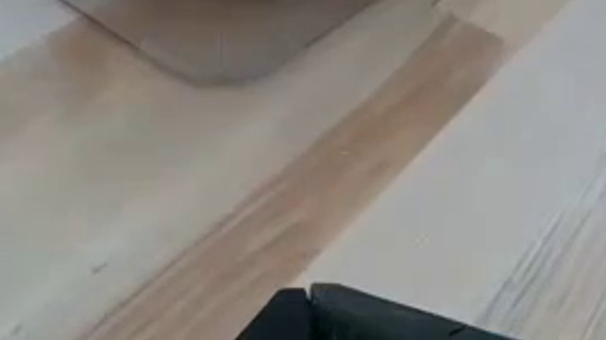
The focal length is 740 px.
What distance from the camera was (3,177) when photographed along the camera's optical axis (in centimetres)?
20.8

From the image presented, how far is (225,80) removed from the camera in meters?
0.249

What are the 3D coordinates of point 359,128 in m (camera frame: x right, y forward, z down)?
(0.018, 0.240, -0.013)

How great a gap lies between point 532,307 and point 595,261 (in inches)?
1.07

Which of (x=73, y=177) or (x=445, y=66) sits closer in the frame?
(x=73, y=177)

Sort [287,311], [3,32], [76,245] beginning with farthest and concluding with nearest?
[3,32]
[76,245]
[287,311]

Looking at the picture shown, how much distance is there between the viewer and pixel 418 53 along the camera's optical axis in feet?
0.896

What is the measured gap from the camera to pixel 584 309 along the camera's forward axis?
0.653ft

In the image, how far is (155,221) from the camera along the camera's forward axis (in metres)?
0.204

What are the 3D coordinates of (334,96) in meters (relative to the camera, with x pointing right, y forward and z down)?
(0.010, 0.250, -0.025)

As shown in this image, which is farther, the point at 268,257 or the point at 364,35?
the point at 364,35

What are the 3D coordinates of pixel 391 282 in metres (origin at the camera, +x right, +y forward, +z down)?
(0.023, 0.198, 0.030)

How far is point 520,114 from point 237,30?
103 mm

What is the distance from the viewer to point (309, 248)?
0.203 meters

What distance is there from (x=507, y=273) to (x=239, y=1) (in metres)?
0.144

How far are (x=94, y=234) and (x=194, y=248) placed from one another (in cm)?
2.8

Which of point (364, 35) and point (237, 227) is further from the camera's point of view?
point (364, 35)

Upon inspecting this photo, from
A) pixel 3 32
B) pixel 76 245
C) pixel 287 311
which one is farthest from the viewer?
pixel 3 32

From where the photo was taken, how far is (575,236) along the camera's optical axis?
21.7 centimetres

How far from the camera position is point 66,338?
174 mm

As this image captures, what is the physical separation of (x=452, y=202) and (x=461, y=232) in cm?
1.1

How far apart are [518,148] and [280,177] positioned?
7.9 cm

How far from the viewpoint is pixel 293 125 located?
23.8 cm
